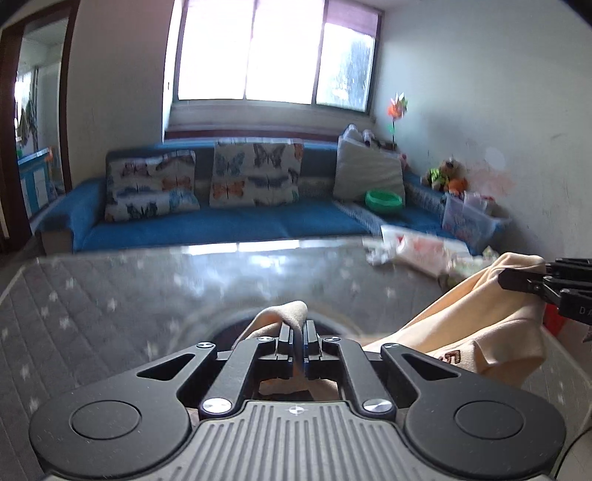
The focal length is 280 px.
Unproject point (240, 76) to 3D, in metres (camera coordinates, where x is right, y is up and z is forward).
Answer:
(-0.559, 1.781, 2.199)

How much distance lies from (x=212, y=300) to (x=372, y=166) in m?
1.877

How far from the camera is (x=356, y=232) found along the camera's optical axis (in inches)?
60.77

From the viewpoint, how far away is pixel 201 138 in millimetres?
1896

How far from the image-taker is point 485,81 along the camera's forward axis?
132.3 centimetres

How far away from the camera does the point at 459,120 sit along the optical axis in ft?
5.483

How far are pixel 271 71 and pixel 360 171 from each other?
1.451m

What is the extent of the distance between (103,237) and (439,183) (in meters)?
2.267

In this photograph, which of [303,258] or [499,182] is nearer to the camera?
[303,258]

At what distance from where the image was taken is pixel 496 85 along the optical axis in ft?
4.105

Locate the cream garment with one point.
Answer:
(477,325)

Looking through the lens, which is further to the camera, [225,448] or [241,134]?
[241,134]

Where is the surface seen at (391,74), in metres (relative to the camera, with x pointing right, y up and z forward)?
(0.977, 1.927, 2.264)

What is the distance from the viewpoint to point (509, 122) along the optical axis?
1.260m

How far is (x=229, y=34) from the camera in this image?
1.921 metres

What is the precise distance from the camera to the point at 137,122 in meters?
1.505

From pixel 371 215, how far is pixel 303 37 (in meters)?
2.061

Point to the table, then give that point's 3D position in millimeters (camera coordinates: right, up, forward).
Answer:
(111, 307), at (-325, -84, 395)

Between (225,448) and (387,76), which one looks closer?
(225,448)
